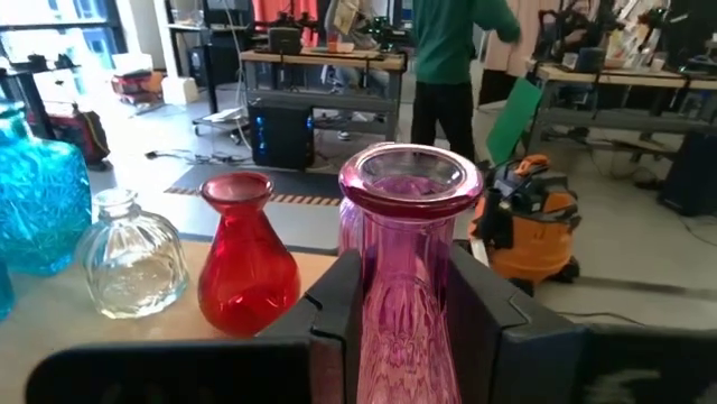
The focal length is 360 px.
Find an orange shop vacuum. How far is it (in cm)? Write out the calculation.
Position in the image: (527, 220)
Opposite edges: (507, 163), (543, 280)
Apparent span = √((543 − 507)² + (280 − 163)²) = 122 px
Physical span ≈ 57.0 cm
Depth = focal length × physical span ÷ apparent span = 360 × 57.0 ÷ 122 = 168.2 cm
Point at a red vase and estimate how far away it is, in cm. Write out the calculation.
Position in the image: (250, 285)
Opposite edges: (208, 254), (289, 254)
Apparent span = 289 − 208 = 81 px
Physical span ≈ 5.3 cm
Depth = focal length × physical span ÷ apparent span = 360 × 5.3 ÷ 81 = 23.6 cm
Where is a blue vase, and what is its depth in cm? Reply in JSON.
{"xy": [46, 212], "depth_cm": 26.7}
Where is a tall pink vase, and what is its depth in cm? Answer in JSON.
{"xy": [411, 184], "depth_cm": 10.0}
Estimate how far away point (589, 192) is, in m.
2.908
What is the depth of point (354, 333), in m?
0.075
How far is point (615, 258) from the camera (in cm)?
212.2
